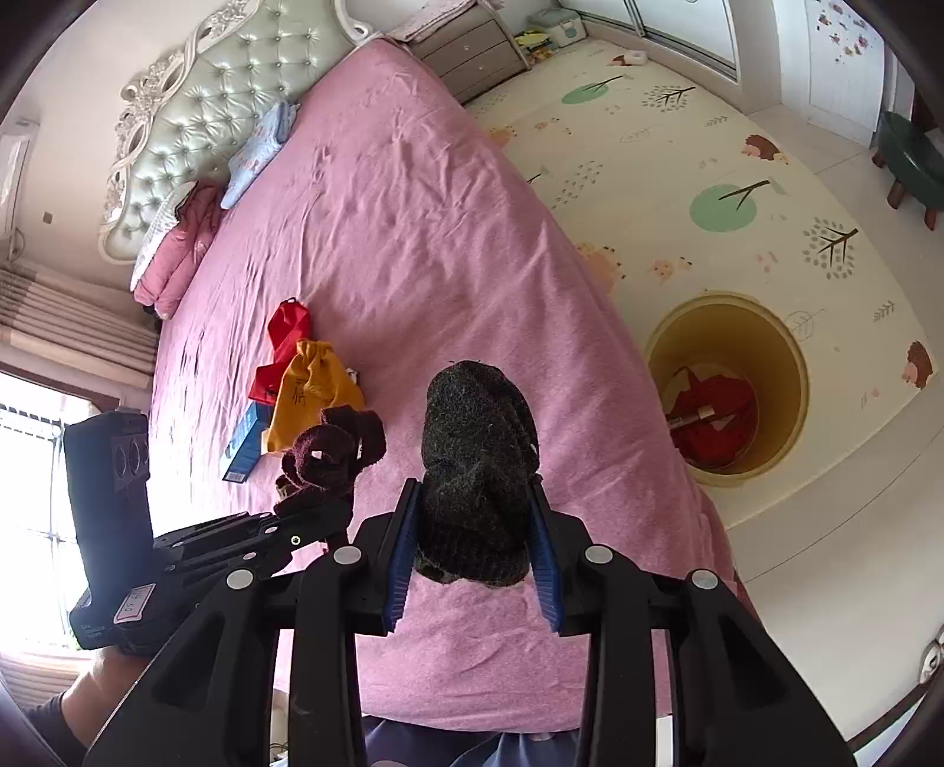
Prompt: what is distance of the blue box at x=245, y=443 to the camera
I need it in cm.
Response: ~49.1 centimeters.

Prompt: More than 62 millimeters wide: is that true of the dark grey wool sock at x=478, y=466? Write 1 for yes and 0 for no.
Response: 0

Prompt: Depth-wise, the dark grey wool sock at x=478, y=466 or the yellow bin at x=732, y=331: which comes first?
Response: The dark grey wool sock.

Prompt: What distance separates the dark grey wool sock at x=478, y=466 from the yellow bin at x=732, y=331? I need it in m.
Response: ~0.634 meters.

